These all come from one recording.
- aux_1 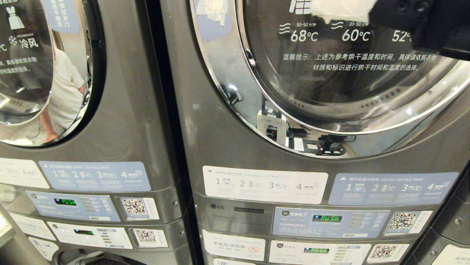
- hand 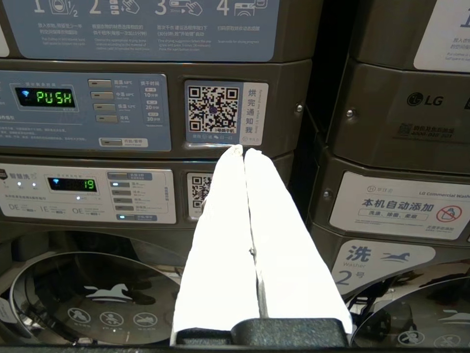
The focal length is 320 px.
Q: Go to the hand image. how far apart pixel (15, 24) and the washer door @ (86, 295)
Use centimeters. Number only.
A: 52.9
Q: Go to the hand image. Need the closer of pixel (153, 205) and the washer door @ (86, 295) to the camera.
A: pixel (153, 205)
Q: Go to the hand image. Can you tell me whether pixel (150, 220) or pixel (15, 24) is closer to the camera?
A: pixel (15, 24)
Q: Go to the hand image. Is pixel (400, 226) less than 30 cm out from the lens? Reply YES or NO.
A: NO
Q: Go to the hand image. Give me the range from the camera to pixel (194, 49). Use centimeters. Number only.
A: 35.1
